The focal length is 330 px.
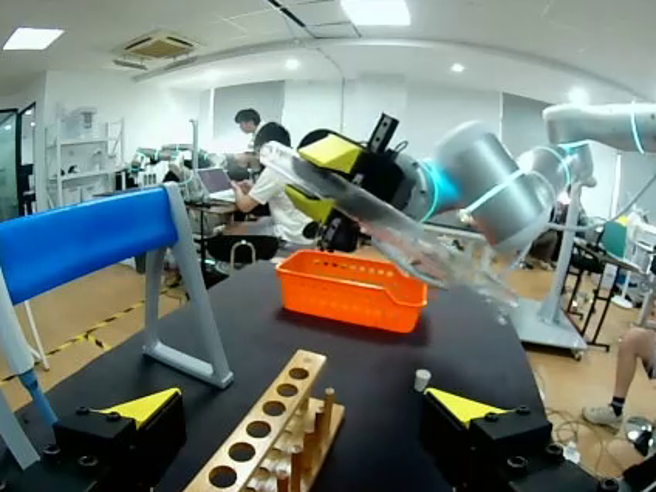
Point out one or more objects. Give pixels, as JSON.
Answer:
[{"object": "rack", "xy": [262, 468]}]

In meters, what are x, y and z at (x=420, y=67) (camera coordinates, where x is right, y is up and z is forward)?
(1.330, 2.531, 4.027)

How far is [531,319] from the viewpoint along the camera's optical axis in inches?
83.60

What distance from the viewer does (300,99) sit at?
541.1 centimetres

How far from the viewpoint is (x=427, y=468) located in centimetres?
29.4

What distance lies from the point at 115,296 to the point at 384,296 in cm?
249.4

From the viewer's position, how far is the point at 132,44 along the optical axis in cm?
293.6

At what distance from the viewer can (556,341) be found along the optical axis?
1819mm

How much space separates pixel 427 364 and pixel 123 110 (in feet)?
18.51

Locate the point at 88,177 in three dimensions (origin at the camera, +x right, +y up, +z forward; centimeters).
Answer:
(-338.7, 108.2, 374.3)

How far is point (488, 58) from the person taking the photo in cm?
310.5

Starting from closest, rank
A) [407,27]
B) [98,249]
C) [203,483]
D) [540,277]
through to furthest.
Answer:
[203,483]
[98,249]
[407,27]
[540,277]

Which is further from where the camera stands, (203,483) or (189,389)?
(189,389)

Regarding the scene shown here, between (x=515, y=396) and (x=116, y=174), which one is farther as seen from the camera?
(x=116, y=174)

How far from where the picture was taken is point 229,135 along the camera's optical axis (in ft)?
19.80

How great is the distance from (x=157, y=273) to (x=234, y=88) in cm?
643.6

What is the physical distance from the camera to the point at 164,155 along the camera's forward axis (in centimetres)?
265.1

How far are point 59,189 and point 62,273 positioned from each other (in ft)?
14.30
